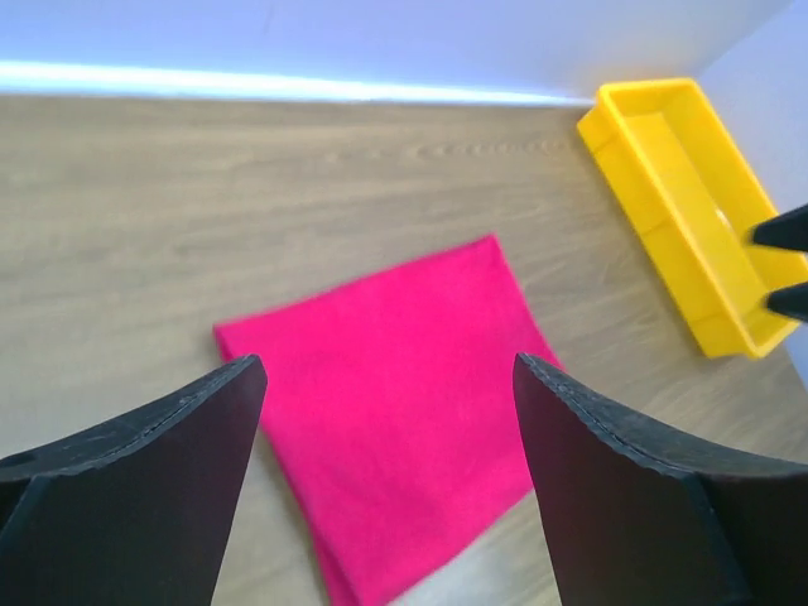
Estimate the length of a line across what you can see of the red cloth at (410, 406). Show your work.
Actual size ≈ 22.0 cm
Edges: (356, 282), (470, 540)
Apparent size = sqrt((470 - 356)^2 + (540 - 282)^2) = 282 px
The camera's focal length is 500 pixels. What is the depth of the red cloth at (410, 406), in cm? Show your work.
Distance = focal length * actual size / apparent size = 500 * 22.0 / 282 = 39.0 cm
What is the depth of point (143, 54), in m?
0.385
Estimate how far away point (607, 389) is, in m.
0.508
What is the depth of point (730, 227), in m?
0.734
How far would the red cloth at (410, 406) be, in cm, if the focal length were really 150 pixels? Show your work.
Distance = focal length * actual size / apparent size = 150 * 22.0 / 282 = 11.7 cm
